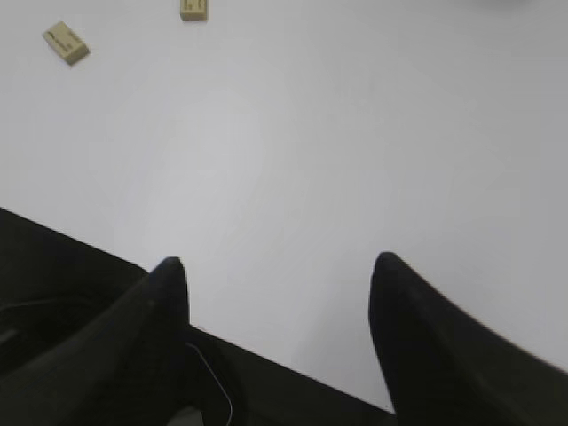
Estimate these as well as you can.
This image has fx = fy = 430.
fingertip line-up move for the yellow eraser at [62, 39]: left by 174 mm, up by 41 mm
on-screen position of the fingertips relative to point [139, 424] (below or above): above
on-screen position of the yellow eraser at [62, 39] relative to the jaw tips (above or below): above
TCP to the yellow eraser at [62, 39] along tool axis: 287 mm
